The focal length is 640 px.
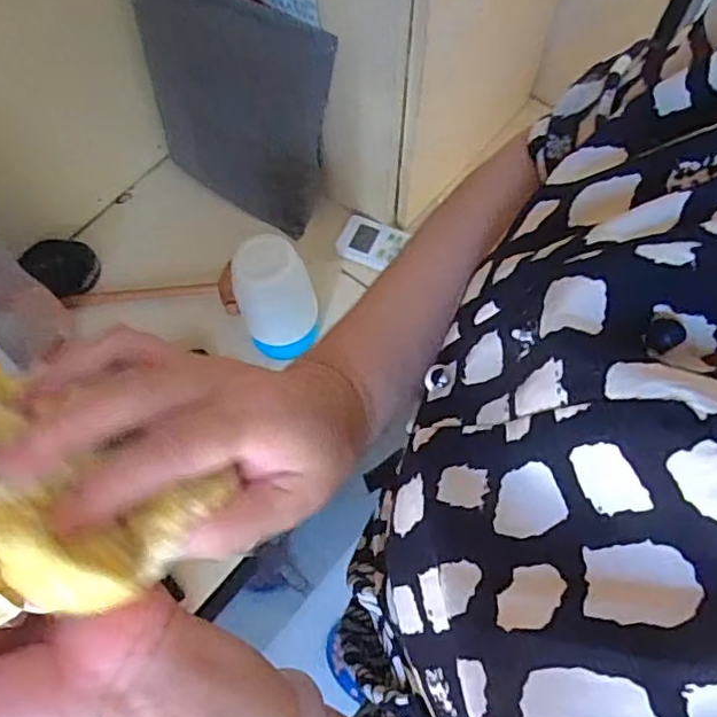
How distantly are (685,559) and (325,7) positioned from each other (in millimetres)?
543

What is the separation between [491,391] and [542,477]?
0.136 feet

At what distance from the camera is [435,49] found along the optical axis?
572 millimetres

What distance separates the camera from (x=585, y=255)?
0.192 m

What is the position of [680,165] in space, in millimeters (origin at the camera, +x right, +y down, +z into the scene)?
(101, -61, 206)

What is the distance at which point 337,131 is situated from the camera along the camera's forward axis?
64.2cm

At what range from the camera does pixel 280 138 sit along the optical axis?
702 mm

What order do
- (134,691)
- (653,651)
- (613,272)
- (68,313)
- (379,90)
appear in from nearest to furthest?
(653,651) < (613,272) < (134,691) < (379,90) < (68,313)

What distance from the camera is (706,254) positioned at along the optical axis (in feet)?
0.574

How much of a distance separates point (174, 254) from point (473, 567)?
2.163 feet

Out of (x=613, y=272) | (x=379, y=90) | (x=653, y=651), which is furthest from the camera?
(x=379, y=90)

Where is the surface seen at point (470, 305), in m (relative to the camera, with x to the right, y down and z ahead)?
(0.042, -0.021, 0.246)

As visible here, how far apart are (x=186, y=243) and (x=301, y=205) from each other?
149 mm

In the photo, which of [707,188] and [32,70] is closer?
[707,188]

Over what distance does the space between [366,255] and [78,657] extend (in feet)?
1.941

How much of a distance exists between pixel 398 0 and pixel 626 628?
0.508 meters

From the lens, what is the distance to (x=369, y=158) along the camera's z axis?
676 mm

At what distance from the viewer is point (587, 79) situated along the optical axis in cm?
32.3

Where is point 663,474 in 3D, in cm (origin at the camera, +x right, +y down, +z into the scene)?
(7.0, 2.6, 15.2)

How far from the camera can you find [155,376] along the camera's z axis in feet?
0.737

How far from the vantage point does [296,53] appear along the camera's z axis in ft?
2.002

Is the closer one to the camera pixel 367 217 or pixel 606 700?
pixel 606 700
